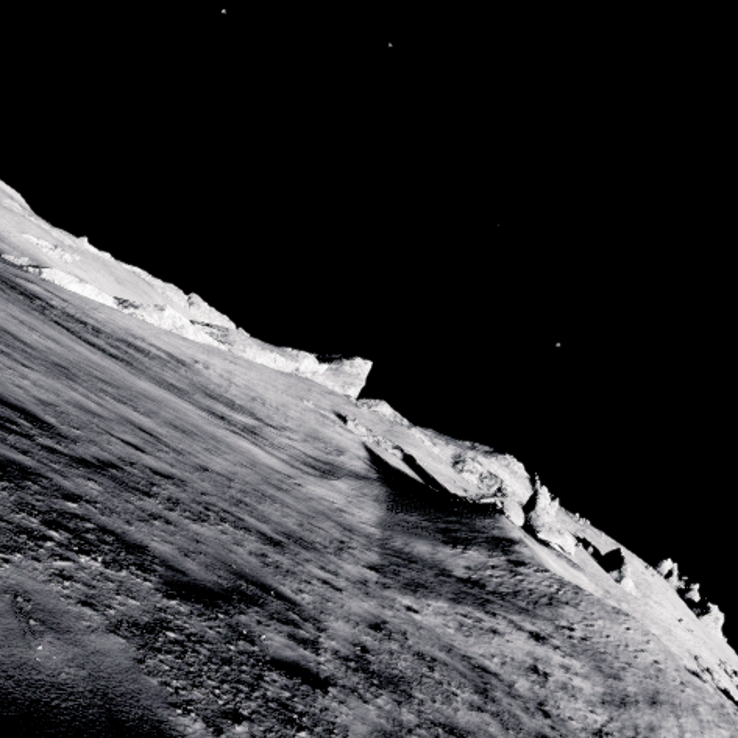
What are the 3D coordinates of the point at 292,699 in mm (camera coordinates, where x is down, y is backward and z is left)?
(2431, -3644, 561)

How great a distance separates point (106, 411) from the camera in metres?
9.99

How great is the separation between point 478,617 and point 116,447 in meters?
9.18

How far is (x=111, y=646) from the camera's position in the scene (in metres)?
2.80

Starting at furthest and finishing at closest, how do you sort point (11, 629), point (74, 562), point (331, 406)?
point (331, 406) > point (74, 562) > point (11, 629)

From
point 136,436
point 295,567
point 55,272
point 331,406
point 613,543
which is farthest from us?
point 613,543

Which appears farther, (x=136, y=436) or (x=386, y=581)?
(x=386, y=581)

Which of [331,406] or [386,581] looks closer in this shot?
[386,581]

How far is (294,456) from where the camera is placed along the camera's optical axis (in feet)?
73.3

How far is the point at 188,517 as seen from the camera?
22.4 ft

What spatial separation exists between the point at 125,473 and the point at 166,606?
3.64 metres

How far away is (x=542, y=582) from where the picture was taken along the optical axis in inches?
707

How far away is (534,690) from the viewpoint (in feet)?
33.5

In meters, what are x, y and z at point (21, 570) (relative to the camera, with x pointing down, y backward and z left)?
(1.20, -2.95, 2.07)

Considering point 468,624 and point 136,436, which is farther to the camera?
point 468,624

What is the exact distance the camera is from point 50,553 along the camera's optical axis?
3.38 meters

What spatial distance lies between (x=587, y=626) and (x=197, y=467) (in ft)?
45.0

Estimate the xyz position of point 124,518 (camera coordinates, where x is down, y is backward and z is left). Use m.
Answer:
(1.54, -5.07, 2.51)

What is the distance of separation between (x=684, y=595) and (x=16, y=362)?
80.7 meters

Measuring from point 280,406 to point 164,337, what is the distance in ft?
28.1

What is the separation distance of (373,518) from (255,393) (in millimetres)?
16327

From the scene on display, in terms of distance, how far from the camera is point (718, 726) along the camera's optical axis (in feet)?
45.7

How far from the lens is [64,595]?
3.00 m
